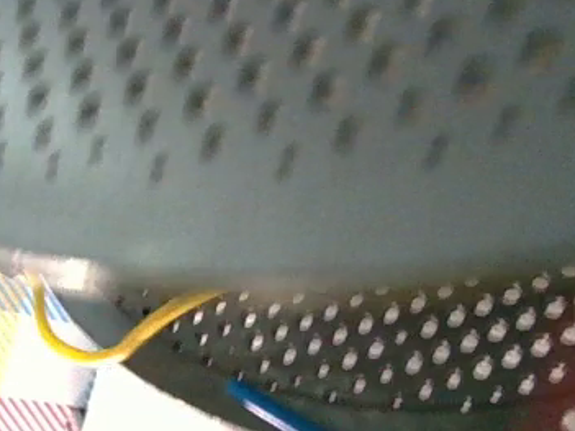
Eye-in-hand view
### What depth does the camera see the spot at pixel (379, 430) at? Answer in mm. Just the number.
99

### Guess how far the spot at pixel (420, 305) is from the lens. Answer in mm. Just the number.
109

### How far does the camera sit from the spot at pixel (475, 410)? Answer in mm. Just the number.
98

